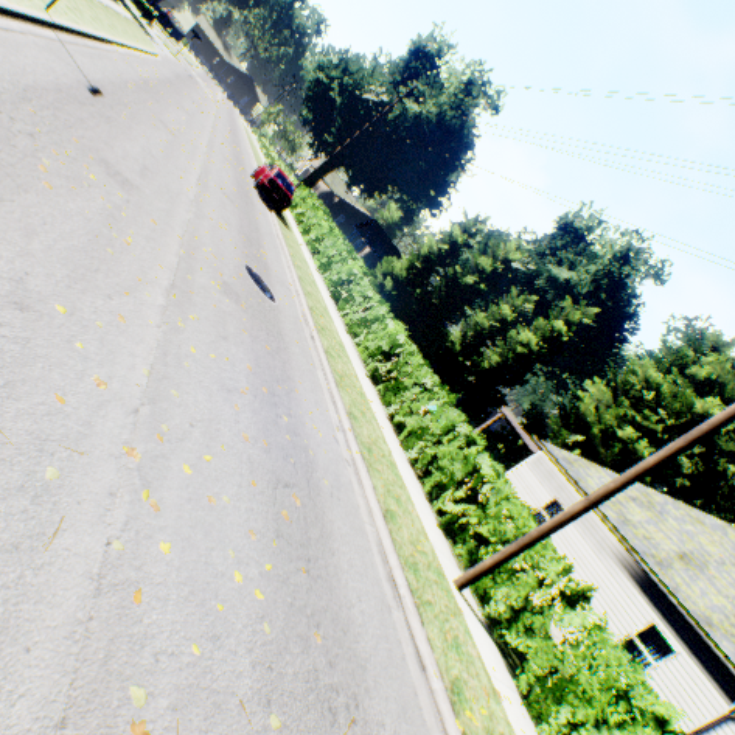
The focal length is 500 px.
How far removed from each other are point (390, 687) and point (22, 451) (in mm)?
4114

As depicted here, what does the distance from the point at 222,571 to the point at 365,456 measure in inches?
222

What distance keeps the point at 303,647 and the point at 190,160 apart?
1349cm

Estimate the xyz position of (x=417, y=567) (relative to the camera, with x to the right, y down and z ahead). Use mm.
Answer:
(698, 2987, 7827)

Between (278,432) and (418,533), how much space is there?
3.87 m

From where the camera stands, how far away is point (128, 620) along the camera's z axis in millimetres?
2802

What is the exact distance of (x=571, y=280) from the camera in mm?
54095

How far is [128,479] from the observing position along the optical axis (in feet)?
11.4

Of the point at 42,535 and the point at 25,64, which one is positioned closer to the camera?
the point at 42,535

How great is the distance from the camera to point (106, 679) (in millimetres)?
2488

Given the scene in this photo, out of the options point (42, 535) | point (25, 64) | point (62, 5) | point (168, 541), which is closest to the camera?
point (42, 535)

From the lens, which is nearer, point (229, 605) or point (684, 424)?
point (229, 605)

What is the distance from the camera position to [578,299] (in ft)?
177

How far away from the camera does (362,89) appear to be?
47.7 metres

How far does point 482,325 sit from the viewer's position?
47.7m

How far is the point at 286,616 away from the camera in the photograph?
13.9 feet

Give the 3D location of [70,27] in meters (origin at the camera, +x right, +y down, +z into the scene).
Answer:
(-7.10, -8.15, 10.71)

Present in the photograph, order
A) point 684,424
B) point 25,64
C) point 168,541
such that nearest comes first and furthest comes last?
point 168,541, point 25,64, point 684,424

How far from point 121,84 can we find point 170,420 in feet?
39.9

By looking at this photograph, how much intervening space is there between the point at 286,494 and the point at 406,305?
38.6m

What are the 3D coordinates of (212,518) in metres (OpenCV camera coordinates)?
(-1.31, 1.24, 4.11)

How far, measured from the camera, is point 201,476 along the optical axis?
4.34 metres

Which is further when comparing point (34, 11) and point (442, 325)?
point (442, 325)
